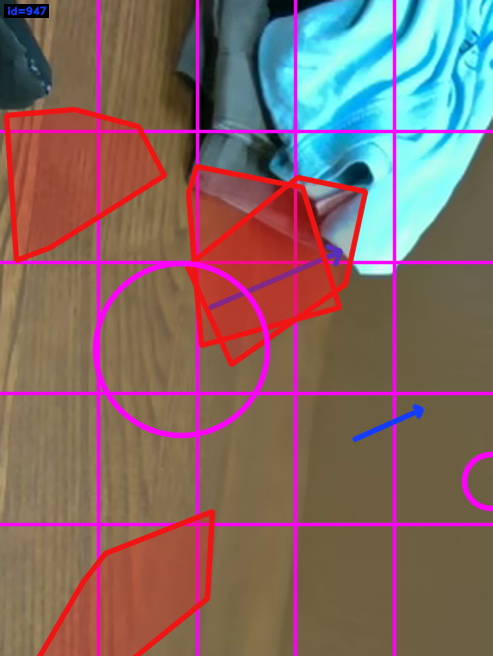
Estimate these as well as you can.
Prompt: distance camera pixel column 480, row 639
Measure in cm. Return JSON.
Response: {"value_cm": 51.2}

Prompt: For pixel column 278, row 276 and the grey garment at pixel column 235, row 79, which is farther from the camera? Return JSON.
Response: {"value": "pixel column 278, row 276"}

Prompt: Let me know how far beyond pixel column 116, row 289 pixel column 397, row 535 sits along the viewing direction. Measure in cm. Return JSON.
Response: {"value_cm": 20.4}

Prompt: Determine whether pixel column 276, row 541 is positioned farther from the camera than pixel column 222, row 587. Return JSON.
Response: {"value": true}

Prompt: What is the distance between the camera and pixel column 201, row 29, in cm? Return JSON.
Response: {"value_cm": 37.5}

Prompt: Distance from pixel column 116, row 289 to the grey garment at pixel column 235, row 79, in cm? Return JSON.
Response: {"value_cm": 13.0}

